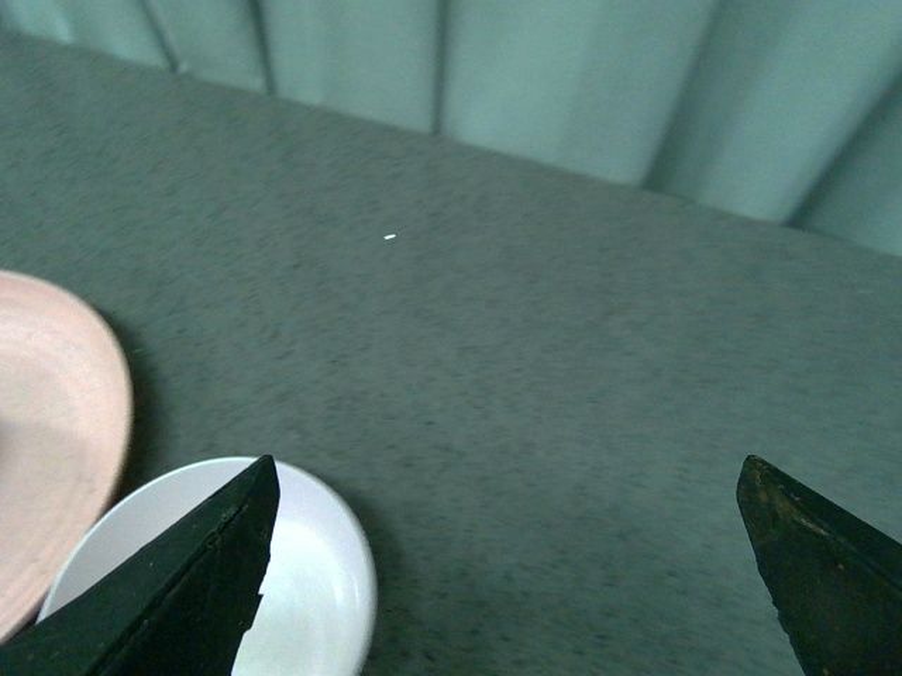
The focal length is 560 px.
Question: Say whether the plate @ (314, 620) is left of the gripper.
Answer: Yes

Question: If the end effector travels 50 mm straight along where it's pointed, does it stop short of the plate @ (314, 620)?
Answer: Yes

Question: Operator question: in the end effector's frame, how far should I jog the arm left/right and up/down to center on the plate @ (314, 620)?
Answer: Left: 68 mm; down: 157 mm

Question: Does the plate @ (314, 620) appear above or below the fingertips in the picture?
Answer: Below

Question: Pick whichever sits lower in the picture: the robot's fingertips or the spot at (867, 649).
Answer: The spot at (867, 649)

